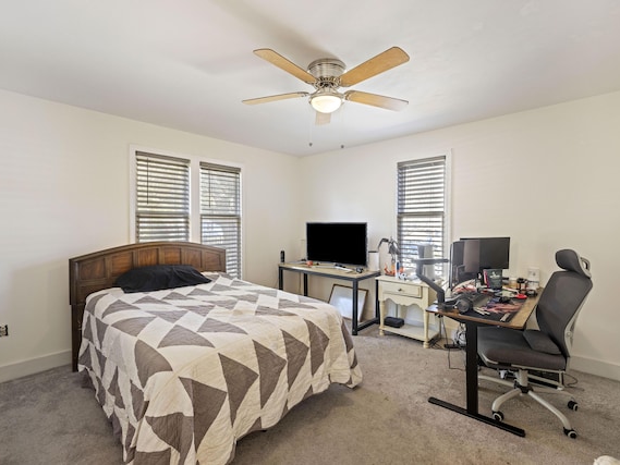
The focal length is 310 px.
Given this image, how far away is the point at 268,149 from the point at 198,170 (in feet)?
3.99

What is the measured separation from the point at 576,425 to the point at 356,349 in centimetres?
187

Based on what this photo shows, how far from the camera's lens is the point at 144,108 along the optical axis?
311 centimetres

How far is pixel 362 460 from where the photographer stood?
1.82 metres

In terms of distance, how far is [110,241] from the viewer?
11.0 ft

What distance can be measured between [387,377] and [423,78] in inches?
102

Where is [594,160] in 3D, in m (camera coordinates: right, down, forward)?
(2.61, -0.66, 2.79)

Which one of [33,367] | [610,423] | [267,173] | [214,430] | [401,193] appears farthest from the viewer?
[267,173]

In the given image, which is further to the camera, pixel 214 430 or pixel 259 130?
pixel 259 130

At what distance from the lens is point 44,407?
7.69 ft

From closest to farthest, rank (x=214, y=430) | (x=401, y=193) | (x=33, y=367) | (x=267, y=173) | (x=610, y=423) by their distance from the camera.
(x=214, y=430), (x=610, y=423), (x=33, y=367), (x=401, y=193), (x=267, y=173)

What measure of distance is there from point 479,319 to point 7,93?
14.2 ft

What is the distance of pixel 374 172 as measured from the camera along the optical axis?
434cm

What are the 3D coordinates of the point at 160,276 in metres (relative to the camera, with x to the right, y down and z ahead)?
(-1.52, 0.44, 3.14)

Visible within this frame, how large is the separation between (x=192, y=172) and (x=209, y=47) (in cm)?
217

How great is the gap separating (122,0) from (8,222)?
2.34 meters

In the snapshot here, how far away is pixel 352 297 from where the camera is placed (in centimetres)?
419

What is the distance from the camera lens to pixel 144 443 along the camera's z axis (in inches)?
58.7

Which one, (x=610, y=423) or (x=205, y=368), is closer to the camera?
(x=205, y=368)

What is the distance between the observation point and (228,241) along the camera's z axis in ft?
14.6

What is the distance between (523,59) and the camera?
7.04 ft

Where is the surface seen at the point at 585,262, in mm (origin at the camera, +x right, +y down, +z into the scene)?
(2014, 223, 2222)

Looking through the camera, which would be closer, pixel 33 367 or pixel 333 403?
pixel 333 403
